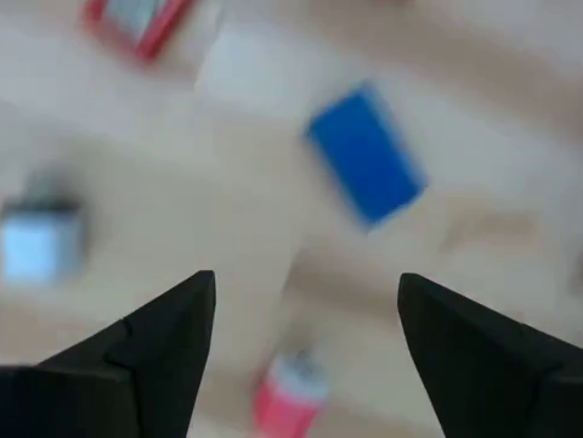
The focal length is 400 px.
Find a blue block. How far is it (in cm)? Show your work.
Position in the image: (361, 150)
Endpoints: (335, 103), (401, 207)
Apparent size = √((401 - 335)² + (207 - 103)²) = 123 px
True size ≈ 5.9 cm
Depth = focal length × true size / apparent size = 400 × 5.9 / 123 = 19.2 cm
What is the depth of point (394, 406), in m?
0.229
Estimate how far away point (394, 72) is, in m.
0.199
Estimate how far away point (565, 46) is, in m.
0.200
